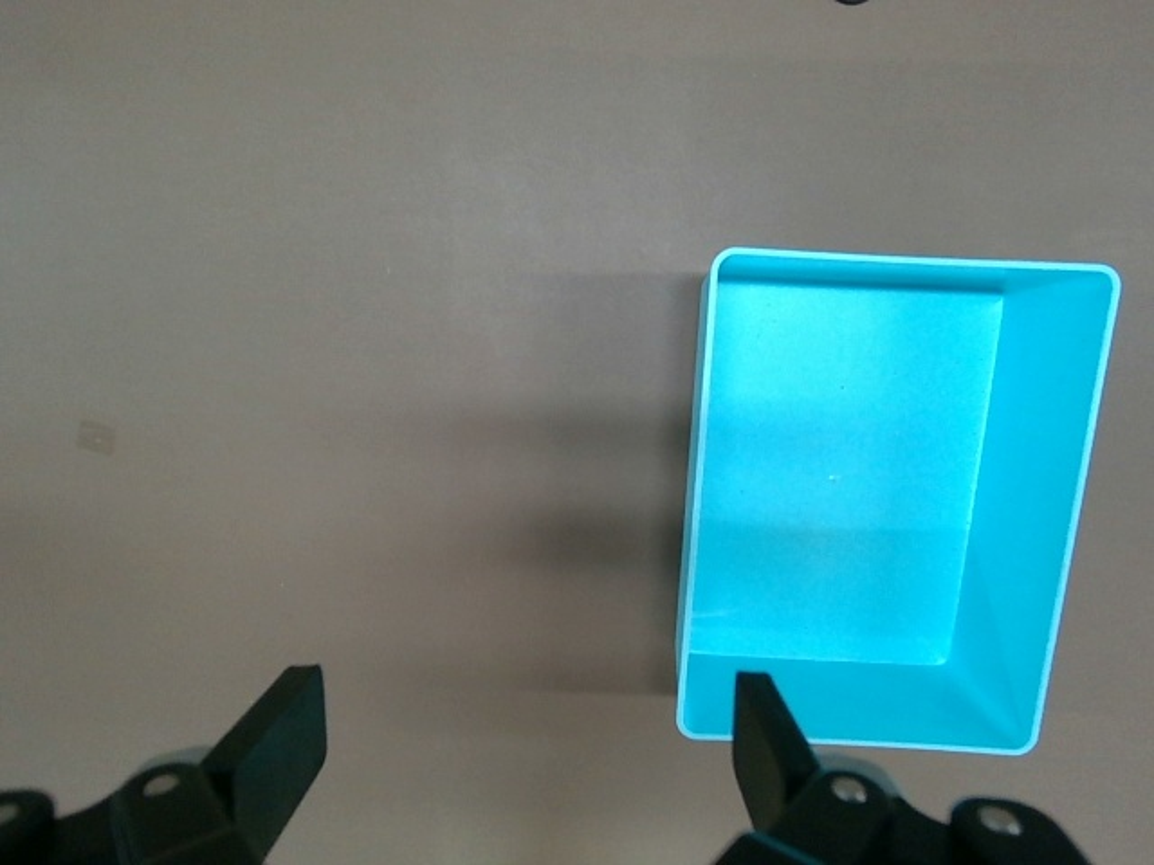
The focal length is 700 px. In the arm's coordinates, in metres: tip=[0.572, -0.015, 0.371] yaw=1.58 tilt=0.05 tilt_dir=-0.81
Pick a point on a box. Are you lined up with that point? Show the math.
Box: at (895, 409)
Going straight down, the gripper lands at: (579, 440)
Error right in the image ≈ 0.239 m
Error up in the image ≈ 0.021 m
Image right, in the arm's axes = (cos(yaw), sin(yaw)) = (cos(1.58), sin(1.58)) = (-0.009, 1.000)
Image up, in the arm's axes = (-sin(yaw), cos(yaw)) = (-1.000, -0.009)
Move = error right · image right + error up · image up = 0.239 · (-0.009, 1.000) + 0.021 · (-1.000, -0.009) = (-0.023, 0.239) m
Target = tip + move = (0.572, -0.015) + (-0.023, 0.239) = (0.549, 0.224) m
Distance to move = √((-0.023)² + 0.239²) = 0.240 m
Lined up (within 0.02 m)? 0.240 ≥ 0.02, so no
